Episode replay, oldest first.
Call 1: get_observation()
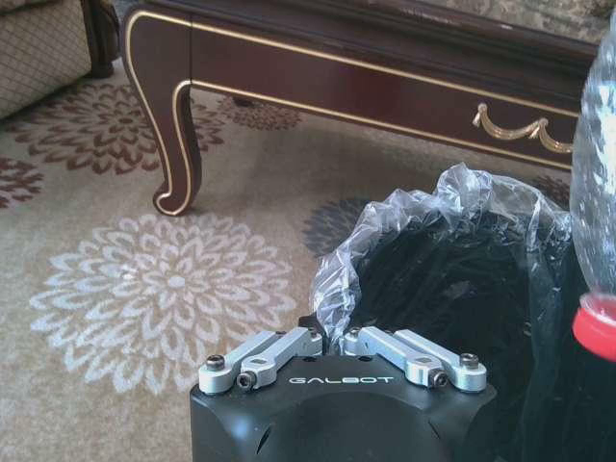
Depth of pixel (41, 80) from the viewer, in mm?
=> It's 1036 millimeters away.
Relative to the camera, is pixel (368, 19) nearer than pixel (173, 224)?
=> yep
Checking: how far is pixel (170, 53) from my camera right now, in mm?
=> 635 millimeters from the camera.
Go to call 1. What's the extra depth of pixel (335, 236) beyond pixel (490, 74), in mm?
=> Pixel (335, 236) is farther by 312 millimeters.
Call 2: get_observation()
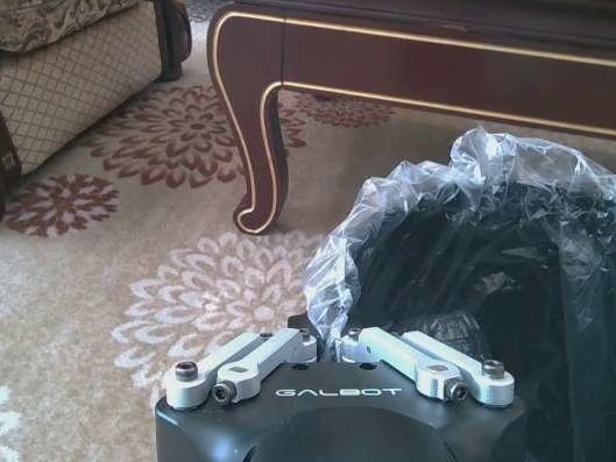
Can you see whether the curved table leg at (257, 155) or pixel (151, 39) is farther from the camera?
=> I think pixel (151, 39).
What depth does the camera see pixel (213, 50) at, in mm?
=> Pixel (213, 50) sits about 689 millimeters away.
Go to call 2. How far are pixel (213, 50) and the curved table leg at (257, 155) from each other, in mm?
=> Around 186 millimeters, point to point.
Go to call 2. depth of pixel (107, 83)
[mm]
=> 1124 millimeters, roughly.
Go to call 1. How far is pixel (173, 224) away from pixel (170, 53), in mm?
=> Close to 357 millimeters.
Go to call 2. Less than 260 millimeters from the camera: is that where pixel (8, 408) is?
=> nope
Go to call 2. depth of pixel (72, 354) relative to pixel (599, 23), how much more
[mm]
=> 109 millimeters, approximately.
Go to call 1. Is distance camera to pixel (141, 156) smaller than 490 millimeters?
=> nope
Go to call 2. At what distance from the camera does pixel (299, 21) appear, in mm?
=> Approximately 632 millimeters.
